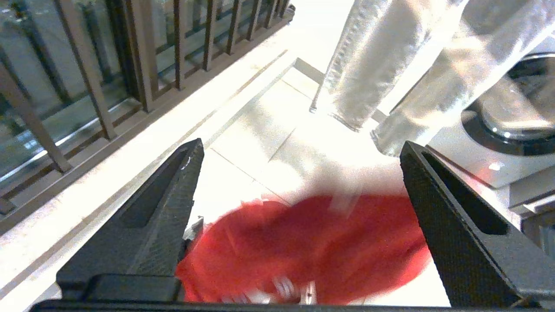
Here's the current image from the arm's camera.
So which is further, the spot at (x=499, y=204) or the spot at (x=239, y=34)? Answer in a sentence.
The spot at (x=499, y=204) lies farther out.
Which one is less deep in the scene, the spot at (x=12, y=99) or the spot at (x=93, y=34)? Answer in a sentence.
It looks like the spot at (x=12, y=99) is nearer.
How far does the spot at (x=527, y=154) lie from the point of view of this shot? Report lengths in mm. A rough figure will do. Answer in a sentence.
It's roughly 1236 millimetres from the lens.
